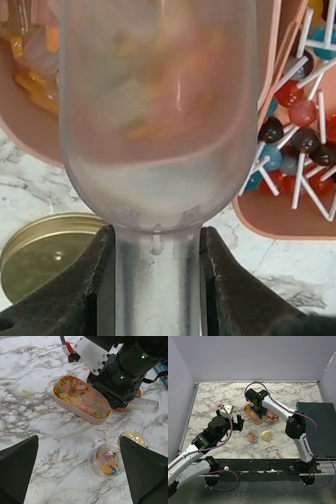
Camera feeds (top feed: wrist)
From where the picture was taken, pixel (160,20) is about 5 in away.
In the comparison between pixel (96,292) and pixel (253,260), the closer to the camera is pixel (96,292).
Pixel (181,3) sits 5 in from the camera.
